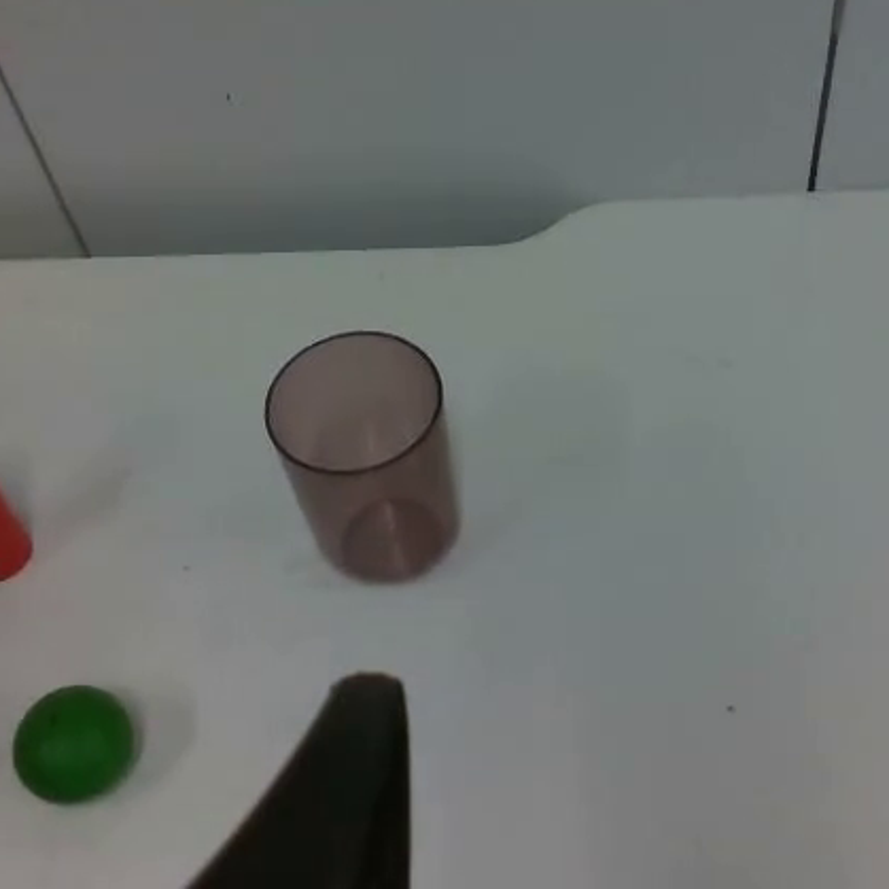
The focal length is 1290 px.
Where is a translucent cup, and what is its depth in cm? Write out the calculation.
Pixel: (353, 406)
Edges: (345, 335), (375, 579)
Apparent size = √((375 − 345)² + (579 − 335)²) = 246 px
Actual size ≈ 10.7 cm
Depth = focal length × actual size / apparent size = 1290 × 10.7 / 246 = 56.1 cm
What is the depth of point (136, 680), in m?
0.545
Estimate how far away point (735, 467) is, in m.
0.580
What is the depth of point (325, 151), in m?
0.684
